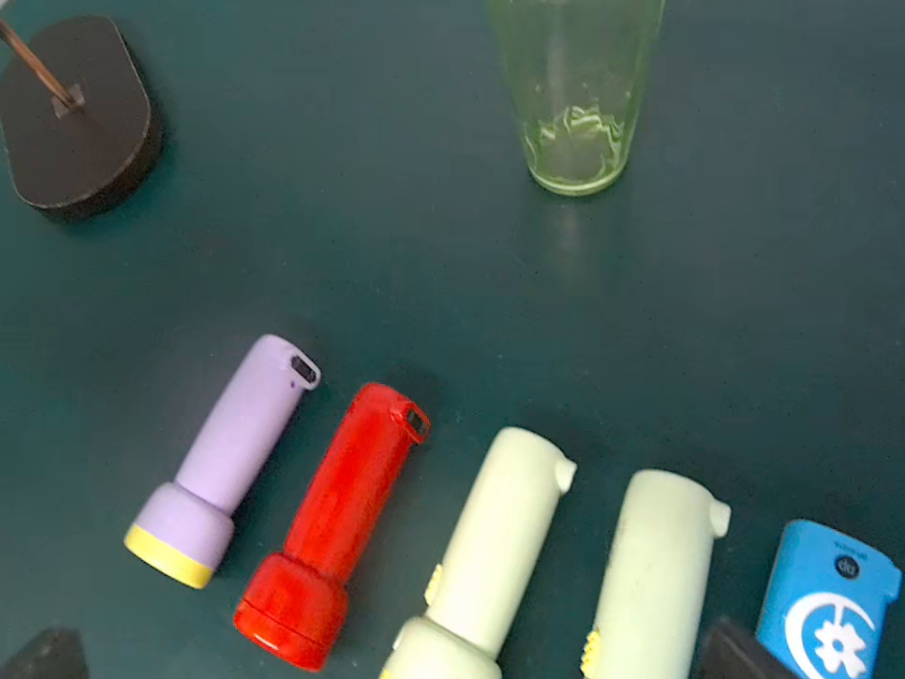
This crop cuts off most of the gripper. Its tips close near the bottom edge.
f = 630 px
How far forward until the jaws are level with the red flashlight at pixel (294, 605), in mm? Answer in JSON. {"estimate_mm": 129}
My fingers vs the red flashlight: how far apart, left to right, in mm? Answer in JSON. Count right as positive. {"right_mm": -38}
